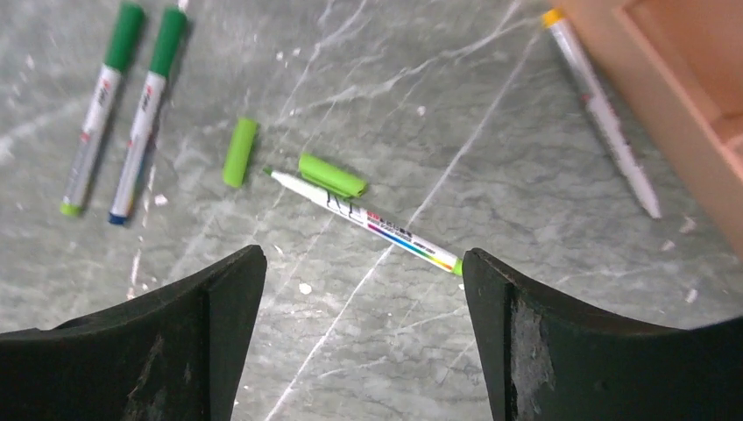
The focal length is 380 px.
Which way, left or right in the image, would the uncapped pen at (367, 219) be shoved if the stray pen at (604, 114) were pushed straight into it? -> Left.
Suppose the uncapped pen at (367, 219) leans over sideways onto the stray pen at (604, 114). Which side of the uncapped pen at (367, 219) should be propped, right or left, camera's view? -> Right.
